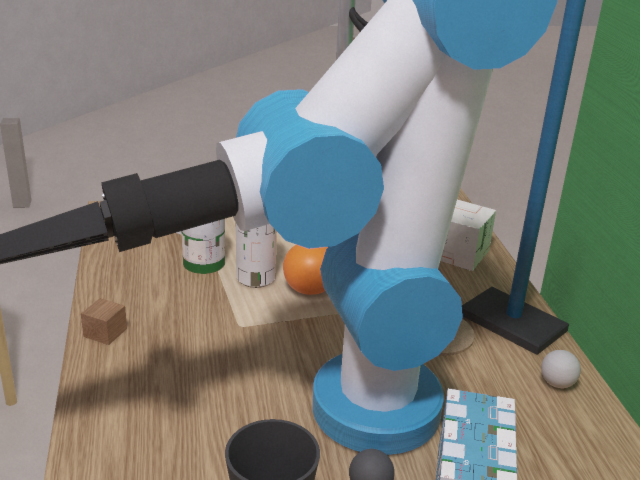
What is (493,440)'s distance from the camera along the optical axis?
0.718 metres

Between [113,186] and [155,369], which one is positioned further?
[155,369]

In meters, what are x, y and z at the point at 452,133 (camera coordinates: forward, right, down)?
(0.676, 0.111, -0.089)

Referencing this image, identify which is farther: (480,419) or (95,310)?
(95,310)

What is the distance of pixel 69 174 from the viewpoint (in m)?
3.265

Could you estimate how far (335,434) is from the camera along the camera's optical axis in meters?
0.812

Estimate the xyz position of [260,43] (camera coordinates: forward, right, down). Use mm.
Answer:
(4878, -360, -1188)

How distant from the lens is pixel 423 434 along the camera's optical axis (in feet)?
2.655

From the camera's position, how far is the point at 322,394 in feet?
2.724

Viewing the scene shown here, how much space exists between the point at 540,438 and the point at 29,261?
2.189 metres

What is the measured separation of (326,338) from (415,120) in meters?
0.378

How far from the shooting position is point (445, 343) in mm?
768

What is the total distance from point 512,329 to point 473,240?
166 mm

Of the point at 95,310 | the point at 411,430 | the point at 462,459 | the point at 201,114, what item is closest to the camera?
the point at 462,459

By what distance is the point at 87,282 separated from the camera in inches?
41.62

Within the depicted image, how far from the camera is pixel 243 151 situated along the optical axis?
669 mm

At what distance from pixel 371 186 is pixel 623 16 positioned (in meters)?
0.724
